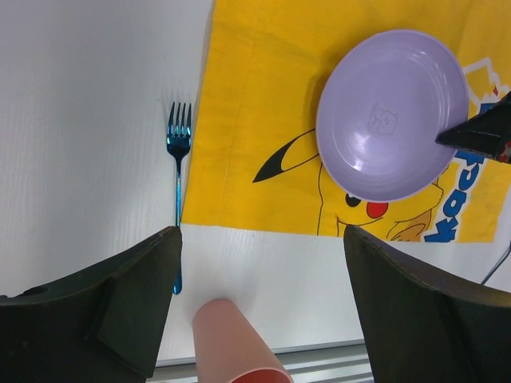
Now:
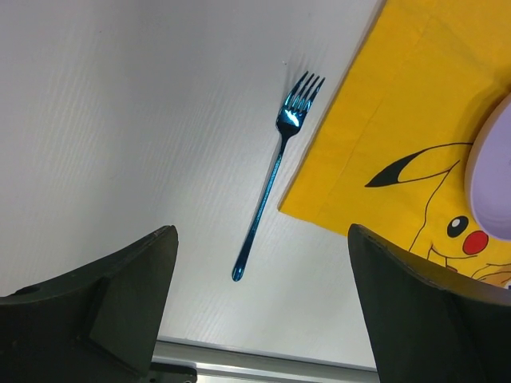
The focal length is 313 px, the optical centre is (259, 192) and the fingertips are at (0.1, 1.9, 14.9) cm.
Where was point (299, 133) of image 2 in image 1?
[187, 153]
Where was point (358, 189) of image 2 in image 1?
[247, 186]
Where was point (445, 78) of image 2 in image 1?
[289, 76]
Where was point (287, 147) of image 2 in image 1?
[181, 167]
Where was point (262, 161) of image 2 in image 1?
[167, 187]
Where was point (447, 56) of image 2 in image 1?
[282, 58]
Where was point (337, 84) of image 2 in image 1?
[195, 103]
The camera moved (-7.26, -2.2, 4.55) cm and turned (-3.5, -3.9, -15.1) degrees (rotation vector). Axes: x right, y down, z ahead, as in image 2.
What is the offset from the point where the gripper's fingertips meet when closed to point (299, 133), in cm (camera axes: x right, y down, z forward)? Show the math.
In image 1: (187, 153)
Lens distortion: small
Without the rotation = (187, 153) rotated by (3.5, 3.9, 15.1) degrees = (223, 120)
Shift in x = 223 - 299 = -76 px
Pixels from centre = 223 - 259 = -36 px
Depth = (focal length * move right - pixels from centre * move ahead) / shift = (313 * (-7.26) - (-36) * 4.55) / (-76) = (-2272.38 - (-163.8)) / (-76) = -2108.58 / (-76) = 27.7 cm
Right of the camera = (x - centre x) * depth / focal length = (299 - 259) * 27.7 / 313 = 3.5 cm
Down from the camera = (y - centre y) * depth / focal length = (133 - 192) * 27.7 / 313 = -5.2 cm
Offset = (right, down, depth) - fingertips = (3.5, -5.2, 27.7) - (0.1, 1.9, 14.9) = (3.4, -7.1, 12.8) cm
Is that point where the fingertips would close? no
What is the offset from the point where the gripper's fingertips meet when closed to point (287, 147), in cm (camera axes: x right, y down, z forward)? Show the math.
In image 1: (181, 167)
Lens distortion: small
Without the rotation = (181, 167) rotated by (3.5, 3.9, 15.1) degrees = (214, 132)
Shift in x = 214 - 287 = -73 px
Pixels from centre = 214 - 259 = -45 px
Depth = (focal length * move right - pixels from centre * move ahead) / shift = (313 * (-7.26) - (-45) * 4.55) / (-73) = (-2272.38 - (-204.75)) / (-73) = -2067.63 / (-73) = 28.3 cm
Right of the camera = (x - centre x) * depth / focal length = (287 - 259) * 28.3 / 313 = 2.5 cm
Down from the camera = (y - centre y) * depth / focal length = (147 - 192) * 28.3 / 313 = -4.1 cm
Offset = (right, down, depth) - fingertips = (2.5, -4.1, 28.3) - (0.1, 1.9, 14.9) = (2.4, -6.0, 13.4) cm
Is that point where the fingertips would close? no
